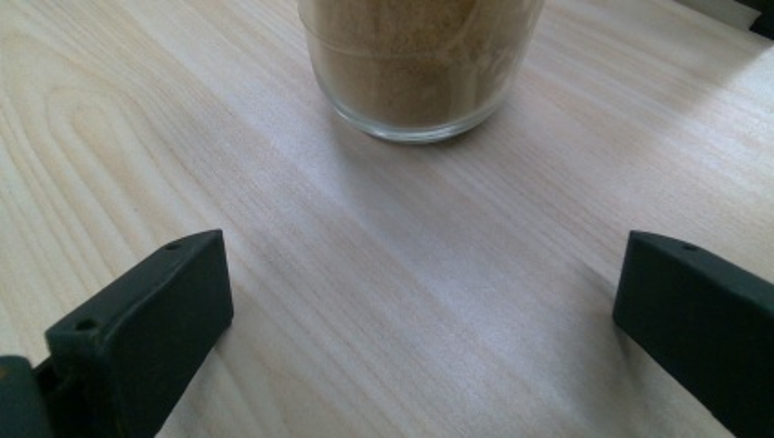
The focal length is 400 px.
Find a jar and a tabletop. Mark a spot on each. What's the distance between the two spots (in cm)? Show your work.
Jar: at (420, 68), depth ≈ 6.5 cm
Tabletop: at (112, 119), depth ≈ 9.4 cm
Difference in the image plane ≈ 7.1 cm
Depth difference = 9.4 - 6.5 = 2.9 cm
Total distance = √(difference in the image plane² + depth difference²) = √(7.1² + 2.9²) = 7.7 cm
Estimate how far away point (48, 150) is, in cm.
9.0
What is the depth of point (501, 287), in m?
0.076
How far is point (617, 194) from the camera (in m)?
0.086
